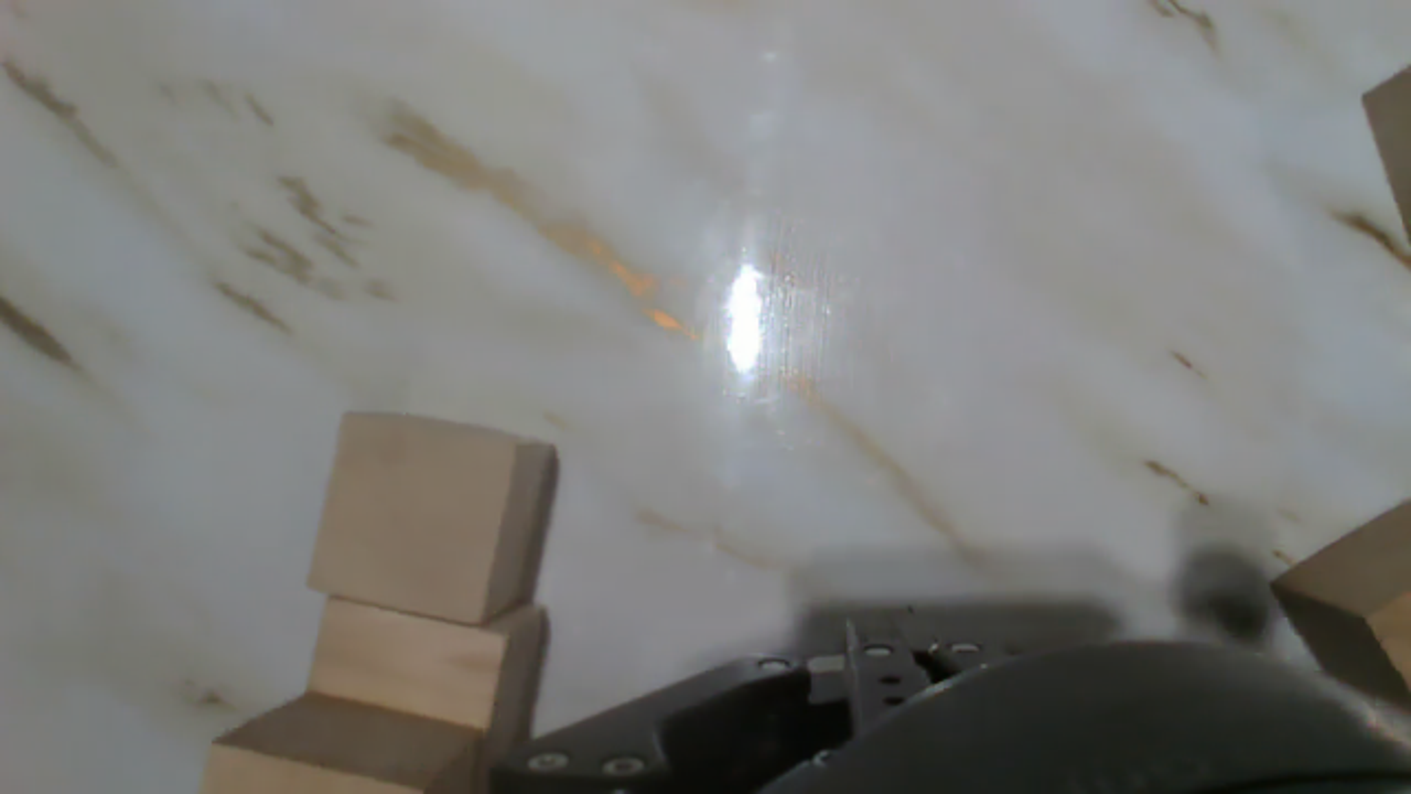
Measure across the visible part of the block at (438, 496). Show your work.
Actual span: about 5.1 cm
Edge pixels: (415, 614), (453, 423)
Apparent span = sqrt((453 - 415)^2 + (614 - 423)^2) = 195 px
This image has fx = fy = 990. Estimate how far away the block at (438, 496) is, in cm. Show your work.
Distance from the camera = focal length * actual span / apparent span = 990 * 5.1 / 195 = 25.9 cm
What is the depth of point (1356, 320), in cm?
30.3
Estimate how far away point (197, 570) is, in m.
0.32
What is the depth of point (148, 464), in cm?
32.3
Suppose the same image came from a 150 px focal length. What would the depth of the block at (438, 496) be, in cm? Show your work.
Distance from the camera = focal length * actual span / apparent span = 150 * 5.1 / 195 = 3.9 cm
